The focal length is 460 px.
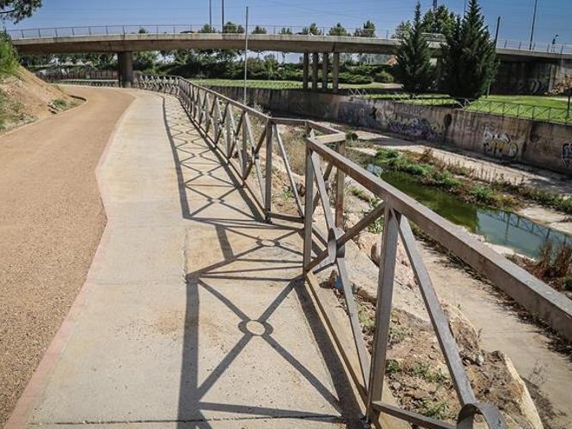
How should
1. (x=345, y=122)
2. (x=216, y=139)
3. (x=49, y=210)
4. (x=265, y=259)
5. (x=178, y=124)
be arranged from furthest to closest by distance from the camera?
(x=345, y=122) → (x=178, y=124) → (x=216, y=139) → (x=49, y=210) → (x=265, y=259)

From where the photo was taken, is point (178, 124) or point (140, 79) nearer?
point (178, 124)

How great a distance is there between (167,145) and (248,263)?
724cm

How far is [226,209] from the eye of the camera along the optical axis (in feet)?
20.5

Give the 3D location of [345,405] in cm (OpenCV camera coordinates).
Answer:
(35, 113, 276)

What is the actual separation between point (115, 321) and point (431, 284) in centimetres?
253

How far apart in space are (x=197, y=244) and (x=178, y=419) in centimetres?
259

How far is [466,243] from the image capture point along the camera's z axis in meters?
1.87

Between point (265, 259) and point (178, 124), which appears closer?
point (265, 259)

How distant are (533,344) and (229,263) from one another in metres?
6.29

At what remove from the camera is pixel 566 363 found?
25.5 feet

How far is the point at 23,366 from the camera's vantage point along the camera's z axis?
310 cm

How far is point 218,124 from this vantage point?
10310mm

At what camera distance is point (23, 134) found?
1291 centimetres

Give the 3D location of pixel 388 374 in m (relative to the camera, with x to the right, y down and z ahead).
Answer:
(0.68, 1.07, 3.14)

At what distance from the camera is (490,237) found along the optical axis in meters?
15.2

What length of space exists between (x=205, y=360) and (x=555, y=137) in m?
23.8

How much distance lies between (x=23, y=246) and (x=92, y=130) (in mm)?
9486

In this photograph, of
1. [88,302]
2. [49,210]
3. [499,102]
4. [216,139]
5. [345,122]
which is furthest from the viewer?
[345,122]

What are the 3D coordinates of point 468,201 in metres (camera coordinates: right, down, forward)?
(7.29, -0.52, 19.09)

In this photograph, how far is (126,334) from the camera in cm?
337

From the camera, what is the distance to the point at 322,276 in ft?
14.0
